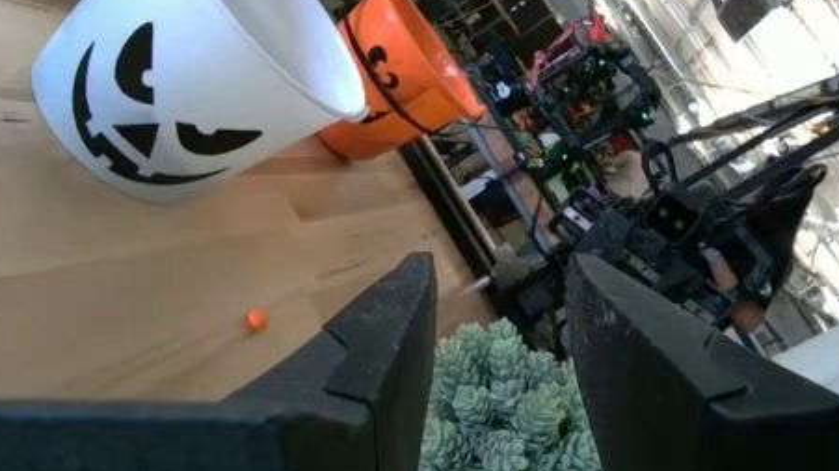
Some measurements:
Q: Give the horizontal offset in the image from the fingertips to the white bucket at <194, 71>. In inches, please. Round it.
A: left 5 inches
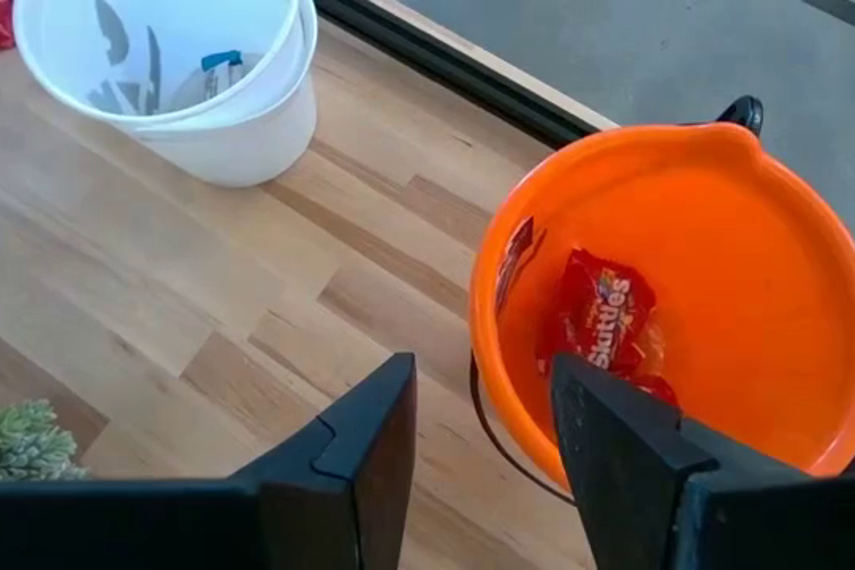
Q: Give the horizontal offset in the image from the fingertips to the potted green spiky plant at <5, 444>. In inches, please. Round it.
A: left 8 inches
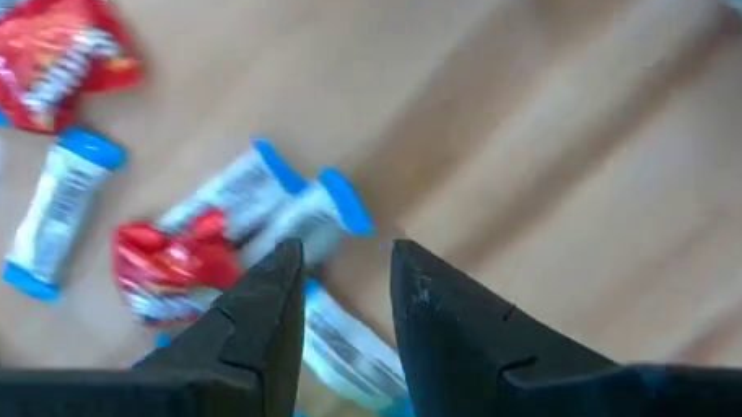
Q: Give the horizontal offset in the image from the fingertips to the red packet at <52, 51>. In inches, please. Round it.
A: left 6 inches
